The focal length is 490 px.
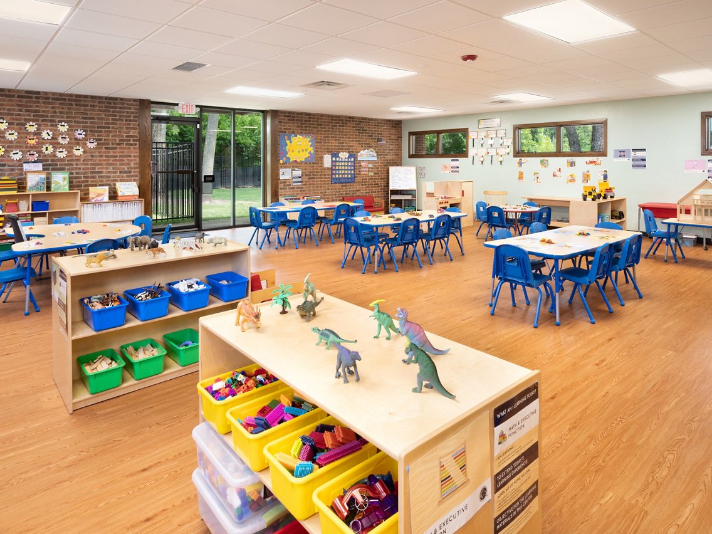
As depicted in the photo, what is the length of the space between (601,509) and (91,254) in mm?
3317

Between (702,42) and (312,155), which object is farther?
(312,155)

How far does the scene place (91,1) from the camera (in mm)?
3708

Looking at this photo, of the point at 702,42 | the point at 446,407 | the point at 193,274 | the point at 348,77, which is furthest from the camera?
the point at 348,77

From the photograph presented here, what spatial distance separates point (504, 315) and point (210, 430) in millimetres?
3545

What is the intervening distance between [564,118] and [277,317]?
10.0 m

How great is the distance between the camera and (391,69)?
640 cm

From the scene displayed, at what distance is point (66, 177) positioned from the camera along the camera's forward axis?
8254 mm

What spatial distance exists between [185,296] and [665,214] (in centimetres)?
888

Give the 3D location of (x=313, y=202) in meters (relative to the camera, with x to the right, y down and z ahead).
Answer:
(-0.87, -1.35, 10.20)

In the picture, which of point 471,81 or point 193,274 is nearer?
point 193,274

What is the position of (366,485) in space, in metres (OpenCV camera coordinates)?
(0.03, 0.63, 1.41)

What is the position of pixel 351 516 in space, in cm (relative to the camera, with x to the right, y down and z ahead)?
(-1, 67, 132)

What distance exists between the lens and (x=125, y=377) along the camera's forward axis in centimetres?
332

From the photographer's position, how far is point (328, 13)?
400 centimetres

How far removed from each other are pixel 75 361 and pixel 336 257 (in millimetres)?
4827

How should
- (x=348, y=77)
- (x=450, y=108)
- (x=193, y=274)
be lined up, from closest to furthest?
(x=193, y=274), (x=348, y=77), (x=450, y=108)

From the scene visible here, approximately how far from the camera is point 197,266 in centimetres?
379

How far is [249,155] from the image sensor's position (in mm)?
11103

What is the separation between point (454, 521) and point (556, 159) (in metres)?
10.6

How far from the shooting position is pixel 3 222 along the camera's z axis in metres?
7.70

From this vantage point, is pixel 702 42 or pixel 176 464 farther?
pixel 702 42

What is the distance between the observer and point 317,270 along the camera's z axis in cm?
679
